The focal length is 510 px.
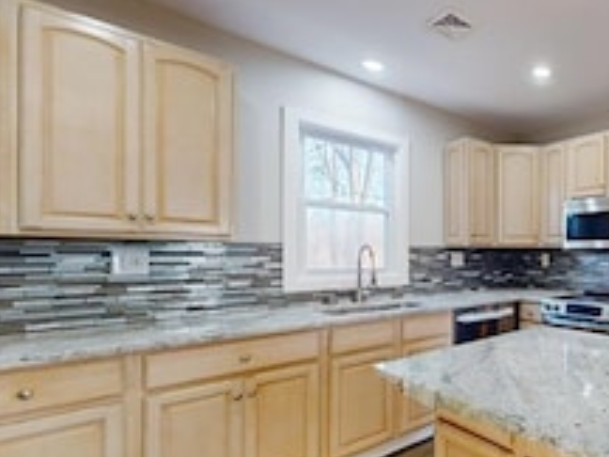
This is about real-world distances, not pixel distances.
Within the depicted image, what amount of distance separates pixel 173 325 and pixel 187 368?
0.34 meters

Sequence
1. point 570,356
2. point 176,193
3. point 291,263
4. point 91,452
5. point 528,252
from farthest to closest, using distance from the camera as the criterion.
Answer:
1. point 528,252
2. point 291,263
3. point 176,193
4. point 91,452
5. point 570,356

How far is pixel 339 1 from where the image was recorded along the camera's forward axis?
2.59m

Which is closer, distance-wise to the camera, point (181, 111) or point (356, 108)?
point (181, 111)

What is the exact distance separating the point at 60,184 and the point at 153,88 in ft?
1.76

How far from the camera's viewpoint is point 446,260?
3975 millimetres

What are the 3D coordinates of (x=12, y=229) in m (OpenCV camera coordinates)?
(-0.88, 0.02, 2.48)

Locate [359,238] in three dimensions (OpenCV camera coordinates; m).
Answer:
(0.45, 0.07, 3.70)

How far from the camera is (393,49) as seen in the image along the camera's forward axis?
9.94ft

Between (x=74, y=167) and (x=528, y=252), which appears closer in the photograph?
(x=74, y=167)

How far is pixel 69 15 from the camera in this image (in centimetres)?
258

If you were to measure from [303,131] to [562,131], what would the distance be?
7.11 ft

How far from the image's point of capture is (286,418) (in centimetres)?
267

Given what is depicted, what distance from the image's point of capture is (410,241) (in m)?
3.81

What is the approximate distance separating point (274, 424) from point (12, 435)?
89cm

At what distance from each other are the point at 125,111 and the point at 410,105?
1.89 m

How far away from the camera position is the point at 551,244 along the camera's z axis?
360 cm

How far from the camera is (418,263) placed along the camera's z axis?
12.7 ft

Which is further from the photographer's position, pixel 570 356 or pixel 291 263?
pixel 291 263

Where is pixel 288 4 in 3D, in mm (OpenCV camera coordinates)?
(20, -1047, 2719)

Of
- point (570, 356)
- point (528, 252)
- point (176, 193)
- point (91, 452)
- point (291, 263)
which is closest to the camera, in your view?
point (570, 356)

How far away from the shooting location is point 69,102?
102 inches

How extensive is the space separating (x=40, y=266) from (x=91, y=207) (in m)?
0.38
